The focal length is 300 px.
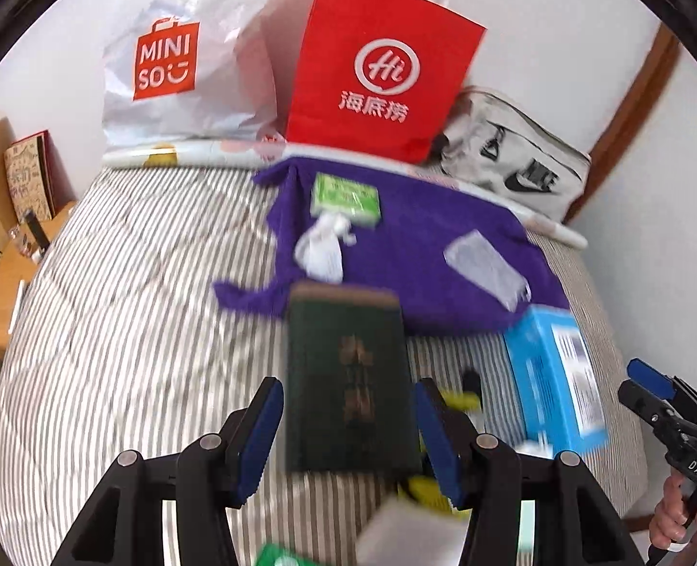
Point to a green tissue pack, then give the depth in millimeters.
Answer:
(346, 199), 311 millimeters

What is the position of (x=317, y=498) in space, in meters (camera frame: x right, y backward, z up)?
(-0.022, -0.164, -0.147)

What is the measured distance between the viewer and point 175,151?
0.298 metres

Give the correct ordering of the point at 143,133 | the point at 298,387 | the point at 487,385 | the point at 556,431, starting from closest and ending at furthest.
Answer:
1. the point at 298,387
2. the point at 556,431
3. the point at 487,385
4. the point at 143,133

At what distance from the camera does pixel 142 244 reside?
24.9 centimetres

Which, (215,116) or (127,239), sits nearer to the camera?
(127,239)

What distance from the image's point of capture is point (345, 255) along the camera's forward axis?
0.296 metres

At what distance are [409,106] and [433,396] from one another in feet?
1.322

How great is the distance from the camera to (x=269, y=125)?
1.218ft

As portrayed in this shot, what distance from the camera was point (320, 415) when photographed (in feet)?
0.475

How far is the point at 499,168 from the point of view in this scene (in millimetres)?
418

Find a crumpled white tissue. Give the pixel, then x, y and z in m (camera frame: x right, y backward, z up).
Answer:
(322, 250), at (-0.023, -0.262, 0.029)

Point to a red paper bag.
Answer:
[378,70]

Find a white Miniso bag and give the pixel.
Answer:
(180, 65)

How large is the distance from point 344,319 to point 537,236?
481 millimetres

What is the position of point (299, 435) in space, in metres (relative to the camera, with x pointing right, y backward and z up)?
(-0.025, -0.136, -0.078)

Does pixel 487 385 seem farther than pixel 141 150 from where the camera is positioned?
No

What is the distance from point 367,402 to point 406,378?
0.104ft

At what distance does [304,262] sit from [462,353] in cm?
17.4

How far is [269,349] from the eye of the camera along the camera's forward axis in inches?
8.86

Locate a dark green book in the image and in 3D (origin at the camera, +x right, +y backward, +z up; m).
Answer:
(349, 379), at (0.000, -0.161, -0.054)

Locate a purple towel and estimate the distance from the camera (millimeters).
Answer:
(416, 244), 338 millimeters

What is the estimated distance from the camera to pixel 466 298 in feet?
0.997
